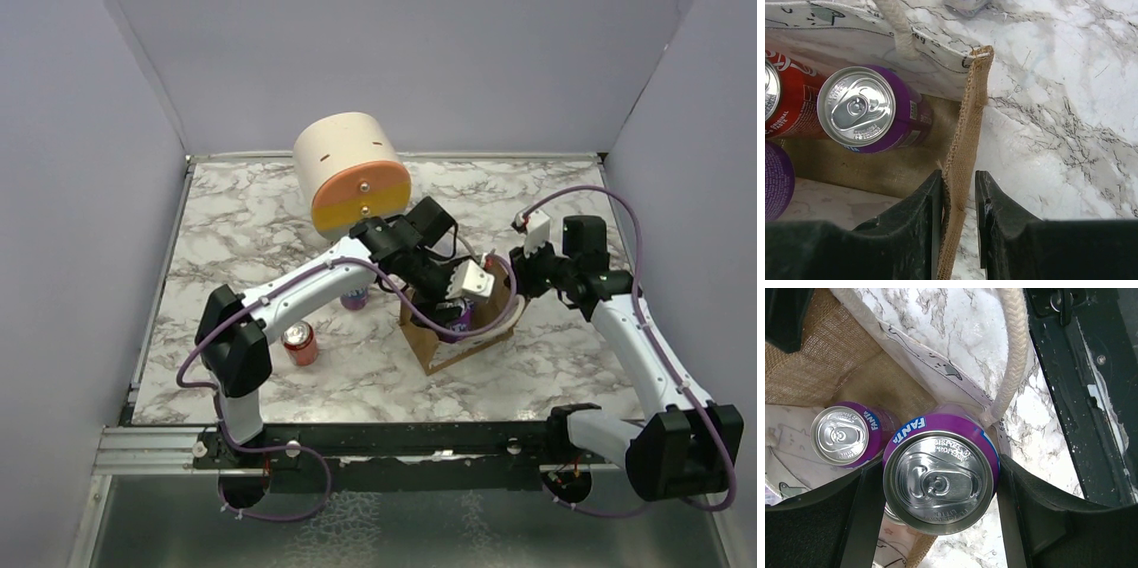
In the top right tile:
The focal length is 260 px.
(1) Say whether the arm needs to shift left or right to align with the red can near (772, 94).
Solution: Left
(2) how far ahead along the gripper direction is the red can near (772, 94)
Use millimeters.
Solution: About 58 mm
